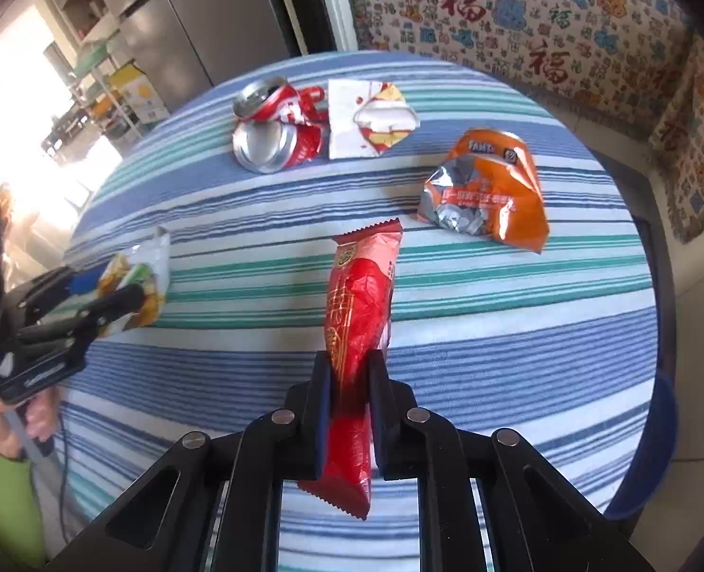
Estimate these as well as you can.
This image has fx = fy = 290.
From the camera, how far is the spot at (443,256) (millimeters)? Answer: 173
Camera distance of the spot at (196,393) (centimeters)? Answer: 15.4
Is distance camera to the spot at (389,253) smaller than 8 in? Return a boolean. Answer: True
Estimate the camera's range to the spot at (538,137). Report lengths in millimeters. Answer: 208
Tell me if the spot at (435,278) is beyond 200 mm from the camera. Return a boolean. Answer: False
